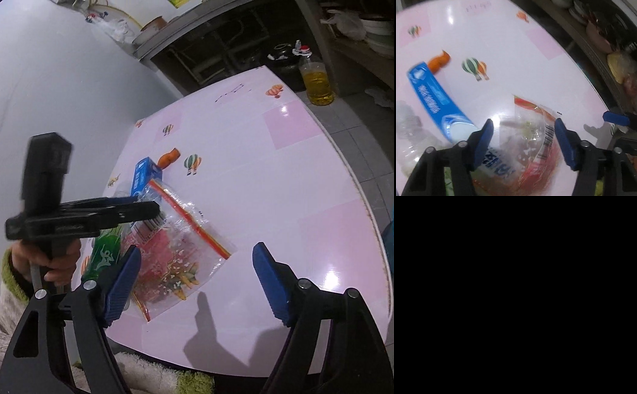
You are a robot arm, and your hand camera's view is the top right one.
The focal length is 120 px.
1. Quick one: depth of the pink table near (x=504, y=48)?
23 cm
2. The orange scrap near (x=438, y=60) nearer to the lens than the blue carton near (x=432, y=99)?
nope
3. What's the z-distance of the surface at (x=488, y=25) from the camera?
24 cm
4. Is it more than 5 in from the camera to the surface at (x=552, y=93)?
yep
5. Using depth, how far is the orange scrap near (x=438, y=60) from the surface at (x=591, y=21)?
76 cm
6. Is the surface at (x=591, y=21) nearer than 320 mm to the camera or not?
nope
